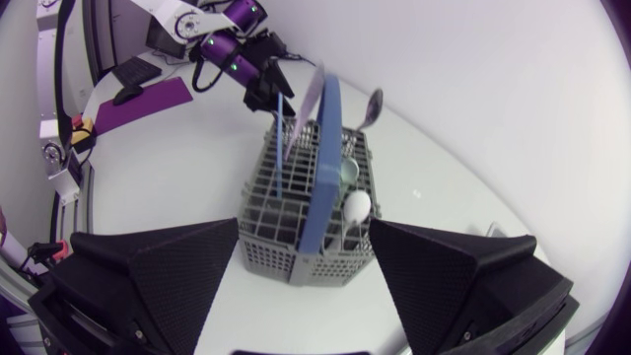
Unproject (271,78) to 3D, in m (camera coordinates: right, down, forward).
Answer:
(-0.066, -0.167, 0.400)

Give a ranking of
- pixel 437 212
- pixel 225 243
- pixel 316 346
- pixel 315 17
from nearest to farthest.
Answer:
1. pixel 225 243
2. pixel 316 346
3. pixel 437 212
4. pixel 315 17

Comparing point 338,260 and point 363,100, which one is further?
point 363,100

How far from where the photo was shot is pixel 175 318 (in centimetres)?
4.7

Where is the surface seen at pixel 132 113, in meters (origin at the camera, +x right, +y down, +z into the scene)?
(-0.524, -0.158, 0.513)

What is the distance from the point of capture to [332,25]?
0.769 metres

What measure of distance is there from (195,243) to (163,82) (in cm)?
85.8

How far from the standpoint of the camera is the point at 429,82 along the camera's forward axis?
57.4 cm

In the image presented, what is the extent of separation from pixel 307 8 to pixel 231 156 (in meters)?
0.805

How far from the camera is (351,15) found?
2.236 feet

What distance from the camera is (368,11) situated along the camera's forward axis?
2.047ft

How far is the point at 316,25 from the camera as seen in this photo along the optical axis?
2.732 feet

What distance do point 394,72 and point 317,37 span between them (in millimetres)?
403

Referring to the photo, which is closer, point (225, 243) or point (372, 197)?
point (225, 243)

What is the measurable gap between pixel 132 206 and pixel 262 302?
0.286 m

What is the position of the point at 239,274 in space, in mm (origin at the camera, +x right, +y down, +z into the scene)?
(-94, 152, 278)

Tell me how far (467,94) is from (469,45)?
14.1cm

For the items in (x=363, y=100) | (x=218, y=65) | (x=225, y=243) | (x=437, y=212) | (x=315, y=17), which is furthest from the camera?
(x=315, y=17)

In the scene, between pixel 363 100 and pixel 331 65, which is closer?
pixel 363 100

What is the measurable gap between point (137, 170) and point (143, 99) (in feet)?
1.172

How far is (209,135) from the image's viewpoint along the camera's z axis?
48.6cm

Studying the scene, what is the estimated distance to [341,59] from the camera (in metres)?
0.813

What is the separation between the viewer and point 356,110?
26.38 inches
